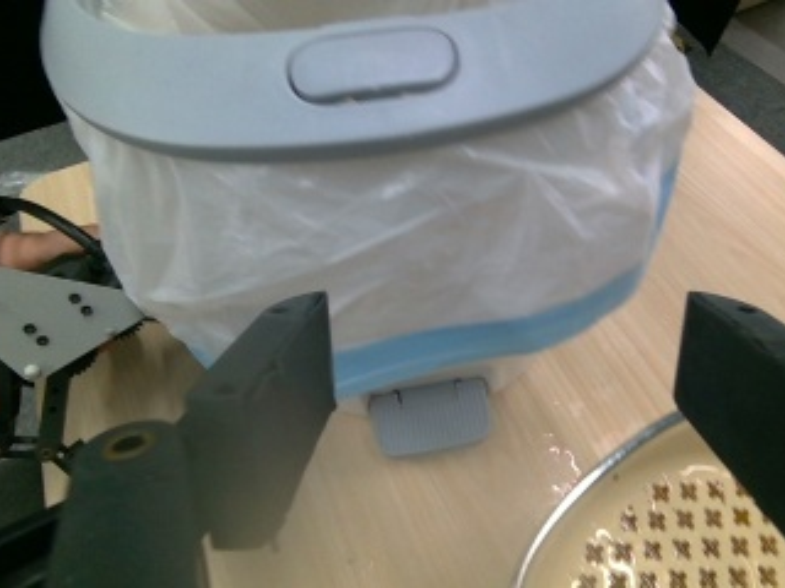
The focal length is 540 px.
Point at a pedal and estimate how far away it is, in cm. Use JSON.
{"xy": [430, 412], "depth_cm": 31.0}
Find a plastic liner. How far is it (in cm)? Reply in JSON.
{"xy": [369, 246], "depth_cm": 14.6}
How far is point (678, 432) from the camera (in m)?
0.206
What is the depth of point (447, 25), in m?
0.136
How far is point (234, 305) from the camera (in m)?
0.153
